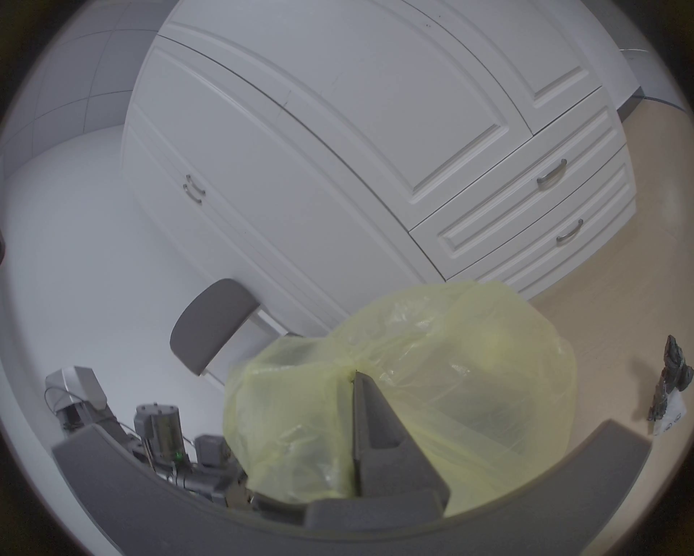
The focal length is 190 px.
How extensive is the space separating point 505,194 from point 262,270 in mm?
761

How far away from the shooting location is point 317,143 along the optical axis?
37.6 centimetres

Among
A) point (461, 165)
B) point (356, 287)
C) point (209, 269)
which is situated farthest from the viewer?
point (209, 269)

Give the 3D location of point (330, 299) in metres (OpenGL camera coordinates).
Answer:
(-0.057, -0.072, -0.639)

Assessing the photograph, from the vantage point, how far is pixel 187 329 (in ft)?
1.84

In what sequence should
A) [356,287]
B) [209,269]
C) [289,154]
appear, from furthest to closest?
[209,269] → [356,287] → [289,154]

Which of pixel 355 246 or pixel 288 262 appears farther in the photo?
pixel 288 262

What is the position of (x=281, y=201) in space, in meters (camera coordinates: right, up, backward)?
(-0.183, 0.214, -0.479)

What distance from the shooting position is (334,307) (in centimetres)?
65.4

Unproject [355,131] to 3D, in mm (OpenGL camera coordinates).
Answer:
(17, 324, -347)

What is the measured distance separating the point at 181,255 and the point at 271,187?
688 mm

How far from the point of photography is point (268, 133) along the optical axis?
0.38 meters

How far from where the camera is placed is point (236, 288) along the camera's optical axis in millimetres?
678

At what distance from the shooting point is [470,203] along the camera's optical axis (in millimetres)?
368

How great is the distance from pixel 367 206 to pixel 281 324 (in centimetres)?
62.3

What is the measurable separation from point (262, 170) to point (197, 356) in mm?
684

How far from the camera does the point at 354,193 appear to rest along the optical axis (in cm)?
42.7

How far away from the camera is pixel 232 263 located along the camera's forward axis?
659 mm

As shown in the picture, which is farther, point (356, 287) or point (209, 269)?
point (209, 269)

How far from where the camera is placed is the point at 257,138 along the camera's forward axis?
15.29 inches

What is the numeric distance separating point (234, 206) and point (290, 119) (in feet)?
1.04

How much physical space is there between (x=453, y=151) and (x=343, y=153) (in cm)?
24.3

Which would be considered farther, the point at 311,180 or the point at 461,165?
the point at 311,180
